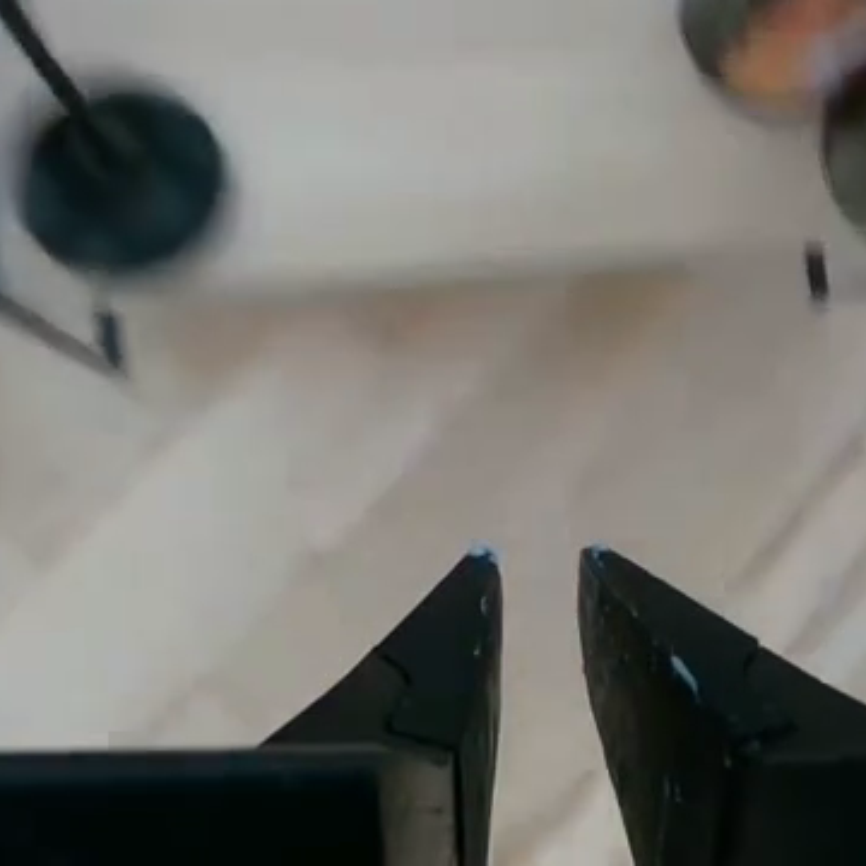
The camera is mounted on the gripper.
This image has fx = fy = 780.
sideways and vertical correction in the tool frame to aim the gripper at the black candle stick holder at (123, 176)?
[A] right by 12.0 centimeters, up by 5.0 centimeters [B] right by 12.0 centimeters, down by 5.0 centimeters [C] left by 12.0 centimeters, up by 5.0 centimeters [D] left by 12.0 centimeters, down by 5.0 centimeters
C
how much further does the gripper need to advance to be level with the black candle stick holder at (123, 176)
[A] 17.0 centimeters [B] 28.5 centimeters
A
